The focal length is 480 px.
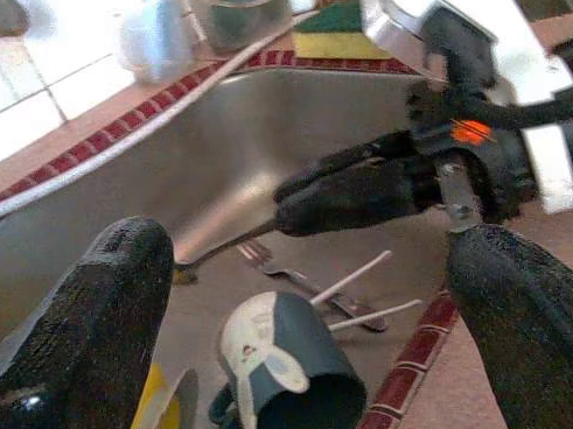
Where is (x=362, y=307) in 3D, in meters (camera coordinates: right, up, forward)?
(0.063, -0.078, 0.398)

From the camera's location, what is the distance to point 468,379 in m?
0.163

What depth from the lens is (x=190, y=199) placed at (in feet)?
1.574

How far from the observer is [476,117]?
165mm

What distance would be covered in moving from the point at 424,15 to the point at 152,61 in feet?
1.160

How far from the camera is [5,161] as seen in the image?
410 mm

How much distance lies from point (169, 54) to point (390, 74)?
21.4 centimetres

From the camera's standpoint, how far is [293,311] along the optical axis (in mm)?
319

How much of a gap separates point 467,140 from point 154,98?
0.349m

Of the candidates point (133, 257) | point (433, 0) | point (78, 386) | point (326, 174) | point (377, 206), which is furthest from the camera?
point (326, 174)

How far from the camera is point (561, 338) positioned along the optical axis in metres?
0.067

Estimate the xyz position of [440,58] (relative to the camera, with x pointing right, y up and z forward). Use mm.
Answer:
(54, 54, 165)

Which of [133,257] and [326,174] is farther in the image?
[326,174]

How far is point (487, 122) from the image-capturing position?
16.4 cm

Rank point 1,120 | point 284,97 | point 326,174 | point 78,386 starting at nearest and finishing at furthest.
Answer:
point 78,386 < point 326,174 < point 1,120 < point 284,97

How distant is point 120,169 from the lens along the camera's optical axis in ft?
1.338

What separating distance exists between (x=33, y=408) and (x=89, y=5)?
1.564 ft

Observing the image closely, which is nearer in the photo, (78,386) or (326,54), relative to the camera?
(78,386)

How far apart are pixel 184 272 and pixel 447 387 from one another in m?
0.343

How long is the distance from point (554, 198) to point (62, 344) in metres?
0.164

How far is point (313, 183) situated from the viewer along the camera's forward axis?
0.219 metres

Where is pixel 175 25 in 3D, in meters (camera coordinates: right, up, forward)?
(-0.108, 0.185, 0.454)
